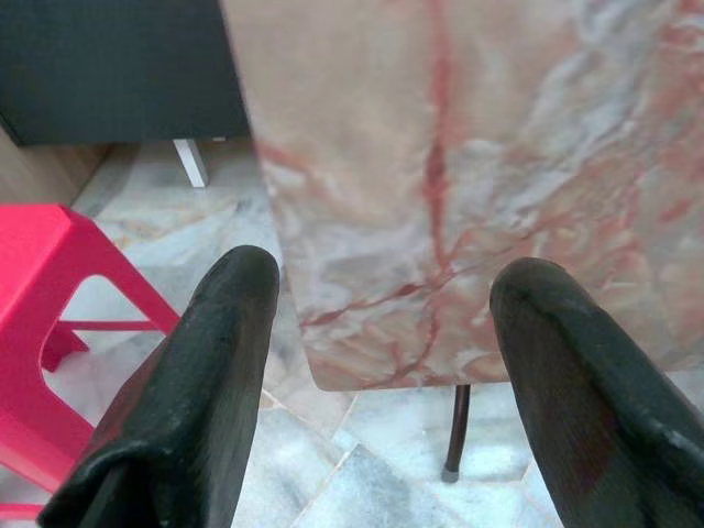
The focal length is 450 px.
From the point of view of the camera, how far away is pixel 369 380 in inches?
22.17

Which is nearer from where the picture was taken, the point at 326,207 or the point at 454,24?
the point at 454,24

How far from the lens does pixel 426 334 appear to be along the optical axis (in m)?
0.504

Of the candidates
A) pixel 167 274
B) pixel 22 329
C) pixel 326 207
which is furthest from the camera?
pixel 167 274

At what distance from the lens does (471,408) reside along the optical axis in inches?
31.27

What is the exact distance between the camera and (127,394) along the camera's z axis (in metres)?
0.060

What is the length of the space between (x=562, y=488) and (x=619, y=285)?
0.458m

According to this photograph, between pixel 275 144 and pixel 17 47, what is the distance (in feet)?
2.882

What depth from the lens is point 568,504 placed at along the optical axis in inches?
2.80

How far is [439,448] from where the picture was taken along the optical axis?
2.468 ft

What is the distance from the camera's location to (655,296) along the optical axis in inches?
18.61

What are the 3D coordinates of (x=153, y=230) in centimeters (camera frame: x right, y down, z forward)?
(-51.8, -10.0, 115.6)

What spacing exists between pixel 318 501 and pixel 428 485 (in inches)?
7.06

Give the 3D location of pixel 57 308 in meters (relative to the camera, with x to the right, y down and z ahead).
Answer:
(-0.338, 0.046, 0.508)

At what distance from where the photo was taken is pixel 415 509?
2.271 ft

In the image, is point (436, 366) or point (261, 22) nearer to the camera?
point (261, 22)

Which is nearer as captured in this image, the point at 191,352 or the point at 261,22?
the point at 191,352

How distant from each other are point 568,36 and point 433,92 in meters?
0.094

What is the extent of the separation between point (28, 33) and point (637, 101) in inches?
41.32

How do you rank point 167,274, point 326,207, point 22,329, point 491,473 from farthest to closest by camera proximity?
point 167,274
point 491,473
point 22,329
point 326,207

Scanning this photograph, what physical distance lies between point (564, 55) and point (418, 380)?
1.310 ft

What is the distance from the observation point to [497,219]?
392mm

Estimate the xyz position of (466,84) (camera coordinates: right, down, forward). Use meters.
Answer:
(0.082, -0.131, 0.310)
